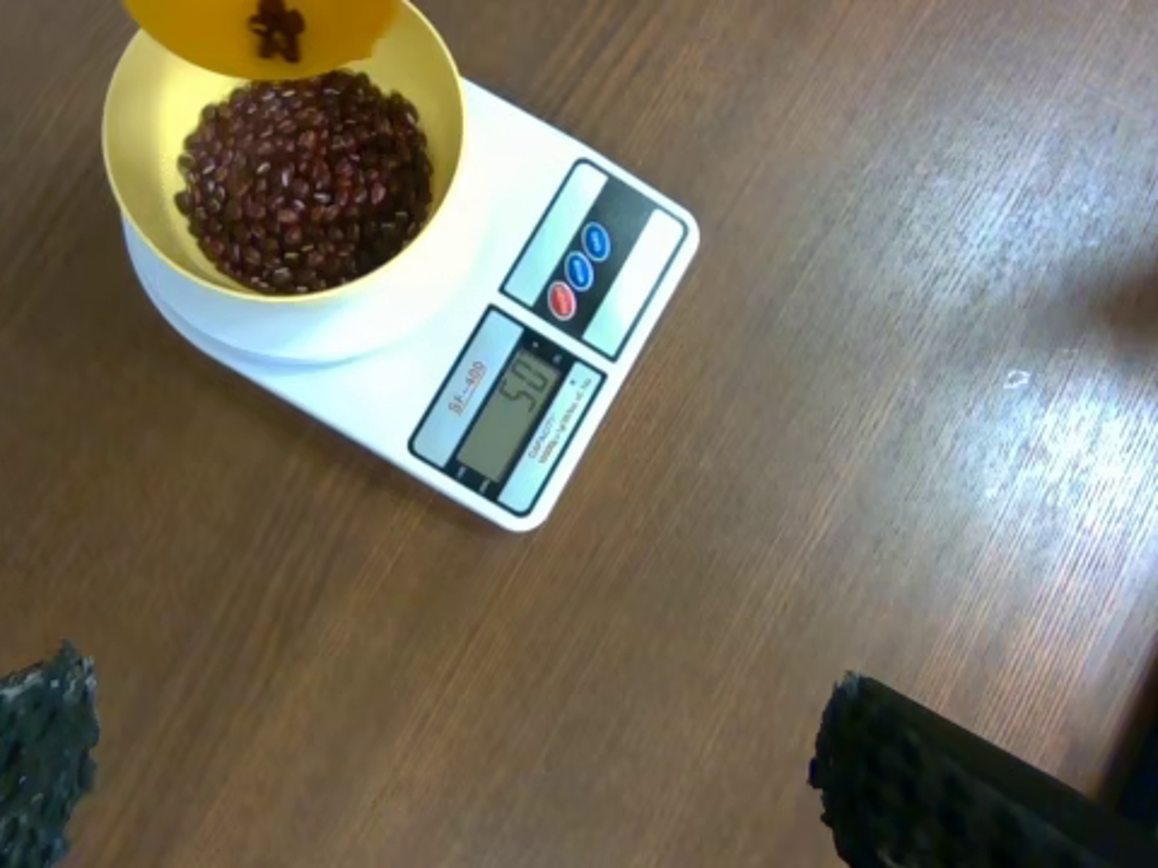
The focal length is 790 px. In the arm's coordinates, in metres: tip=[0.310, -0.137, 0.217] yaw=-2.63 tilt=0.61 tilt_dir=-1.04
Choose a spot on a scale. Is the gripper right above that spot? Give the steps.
Scale: pixel (459, 372)
Spot straight below the gripper: (473, 601)
Error right in the picture ≈ -0.007 m
Error up in the picture ≈ 0.090 m
Picture right, in the arm's axes = (cos(yaw), sin(yaw)) = (cos(-2.63), sin(-2.63)) = (-0.872, -0.490)
Picture up, in the arm's axes = (-sin(yaw), cos(yaw)) = (0.490, -0.872)
Move = error right · picture right + error up · picture up = -0.007 · (-0.872, -0.490) + 0.090 · (0.490, -0.872) = (0.050, -0.075) m
Target = tip + move = (0.310, -0.137) + (0.050, -0.075) = (0.360, -0.212) m
Length of the move = √(0.050² + (-0.075)²) = 0.090 m
Lined up (within 0.02 m)? 0.090 ≥ 0.02, so no
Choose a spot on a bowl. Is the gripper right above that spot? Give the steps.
Bowl: pixel (165, 88)
Spot straight below the gripper: (473, 601)
Error right in the picture ≈ -0.111 m
Error up in the picture ≈ 0.182 m
Picture right, in the arm's axes = (cos(yaw), sin(yaw)) = (cos(-2.63), sin(-2.63)) = (-0.872, -0.490)
Picture up, in the arm's axes = (-sin(yaw), cos(yaw)) = (0.490, -0.872)
Move = error right · picture right + error up · picture up = -0.111 · (-0.872, -0.490) + 0.182 · (0.490, -0.872) = (0.186, -0.104) m
Target = tip + move = (0.310, -0.137) + (0.186, -0.104) = (0.496, -0.241) m
Length of the move = √(0.186² + (-0.104)²) = 0.213 m
Lined up (within 0.02 m)? 0.213 ≥ 0.02, so no
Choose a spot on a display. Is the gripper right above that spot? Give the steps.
Display: pixel (529, 382)
Spot straight below the gripper: (473, 601)
Error right in the picture ≈ 0.022 m
Error up in the picture ≈ 0.088 m
Picture right, in the arm's axes = (cos(yaw), sin(yaw)) = (cos(-2.63), sin(-2.63)) = (-0.872, -0.490)
Picture up, in the arm's axes = (-sin(yaw), cos(yaw)) = (0.490, -0.872)
Move = error right · picture right + error up · picture up = 0.022 · (-0.872, -0.490) + 0.088 · (0.490, -0.872) = (0.024, -0.088) m
Target = tip + move = (0.310, -0.137) + (0.024, -0.088) = (0.334, -0.225) m
Length of the move = √(0.024² + (-0.088)²) = 0.091 m
Lined up (within 0.02 m)? 0.091 ≥ 0.02, so no
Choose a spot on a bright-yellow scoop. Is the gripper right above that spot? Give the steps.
Bright-yellow scoop: pixel (341, 47)
Spot straight below the gripper: (473, 601)
Error right in the picture ≈ -0.036 m
Error up in the picture ≈ 0.151 m
Picture right, in the arm's axes = (cos(yaw), sin(yaw)) = (cos(-2.63), sin(-2.63)) = (-0.872, -0.490)
Picture up, in the arm's axes = (-sin(yaw), cos(yaw)) = (0.490, -0.872)
Move = error right · picture right + error up · picture up = -0.036 · (-0.872, -0.490) + 0.151 · (0.490, -0.872) = (0.105, -0.114) m
Target = tip + move = (0.310, -0.137) + (0.105, -0.114) = (0.415, -0.251) m
Length of the move = √(0.105² + (-0.114)²) = 0.155 m
Lined up (within 0.02 m)? 0.155 ≥ 0.02, so no
